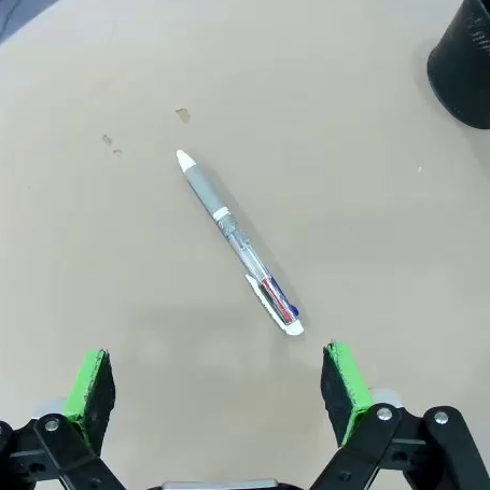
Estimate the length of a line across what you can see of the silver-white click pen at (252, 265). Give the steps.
Real size ≈ 14.0 cm
Edge pixels: (176, 152), (298, 334)
Size in pixels = √((298 - 176)² + (334 - 152)²) = 219 px
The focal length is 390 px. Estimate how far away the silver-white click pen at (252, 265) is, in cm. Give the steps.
Depth = focal length · real size / size in pixels = 390 · 14.0 / 219 = 24.9 cm
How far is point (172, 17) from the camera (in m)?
0.27
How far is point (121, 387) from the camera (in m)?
0.25
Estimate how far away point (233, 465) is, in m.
0.23
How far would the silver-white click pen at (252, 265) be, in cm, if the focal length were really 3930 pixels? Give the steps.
Depth = focal length · real size / size in pixels = 3930 · 14.0 / 219 = 251.2 cm
